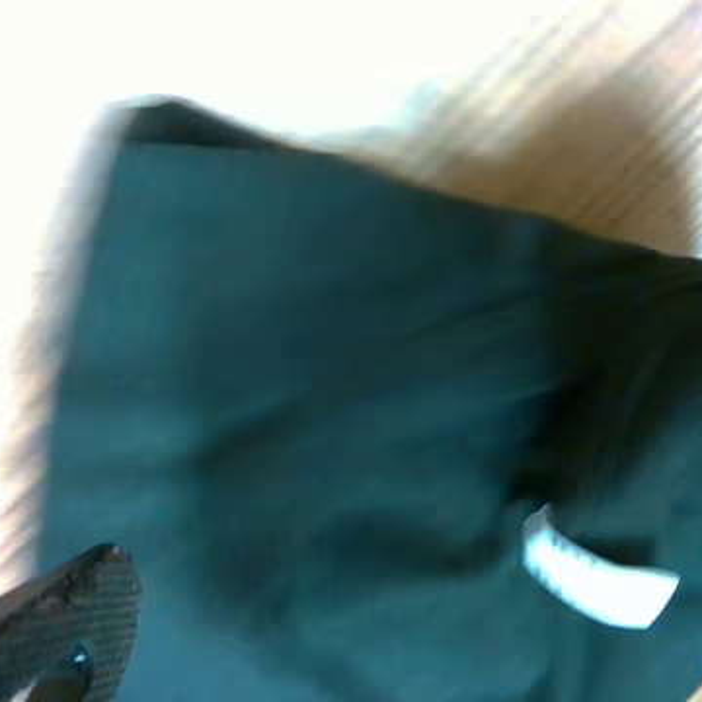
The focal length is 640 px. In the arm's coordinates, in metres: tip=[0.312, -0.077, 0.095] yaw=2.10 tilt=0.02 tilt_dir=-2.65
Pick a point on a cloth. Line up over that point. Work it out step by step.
Cloth: at (379, 367)
Where the gripper would land: (432, 375)
Gap right in the image ~ -0.013 m
Gap up in the image ~ 0.001 m
Image right, in the arm's axes = (cos(yaw), sin(yaw)) = (cos(2.10), sin(2.10)) = (-0.505, 0.863)
Image up, in the arm's axes = (-sin(yaw), cos(yaw)) = (-0.863, -0.505)
Move = gap right * image right + gap up * image up = -0.013 * (-0.505, 0.863) + 0.001 * (-0.863, -0.505) = (0.006, -0.012) m
Goal = tip + move = (0.312, -0.077) + (0.006, -0.012) = (0.318, -0.089) m
Distance to move = sqrt(0.006**2 + (-0.012)**2) = 0.013 m
Lined up already (within 0.02 m)? 0.013 < 0.02, so yes
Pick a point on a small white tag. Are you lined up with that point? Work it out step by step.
Small white tag: at (617, 593)
Where the gripper would land: (432, 375)
Gap right in the image ~ 0.044 m
Gap up in the image ~ -0.041 m
Image right, in the arm's axes = (cos(yaw), sin(yaw)) = (cos(2.10), sin(2.10)) = (-0.505, 0.863)
Image up, in the arm's axes = (-sin(yaw), cos(yaw)) = (-0.863, -0.505)
Move = gap right * image right + gap up * image up = 0.044 * (-0.505, 0.863) + (-0.041) * (-0.863, -0.505) = (0.013, 0.059) m
Goal = tip + move = (0.312, -0.077) + (0.013, 0.059) = (0.325, -0.018) m
Distance to move = sqrt(0.013**2 + 0.059**2) = 0.060 m
Lined up (within 0.02 m)? 0.060 >= 0.02, so no
